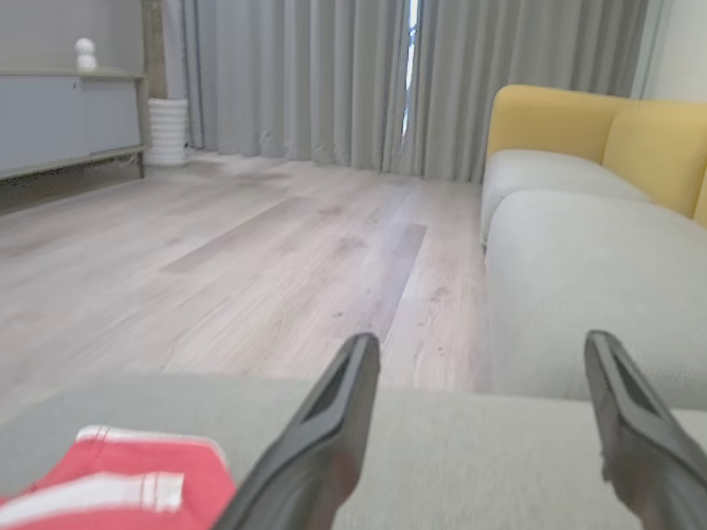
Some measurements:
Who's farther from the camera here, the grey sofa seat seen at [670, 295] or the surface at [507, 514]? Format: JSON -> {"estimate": "grey sofa seat seen at [670, 295]"}
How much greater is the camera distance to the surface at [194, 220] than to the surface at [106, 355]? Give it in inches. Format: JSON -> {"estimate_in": 40.5}
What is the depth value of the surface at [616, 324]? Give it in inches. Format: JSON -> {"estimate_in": 23.1}
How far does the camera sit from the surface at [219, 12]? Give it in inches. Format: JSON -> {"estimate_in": 142.0}
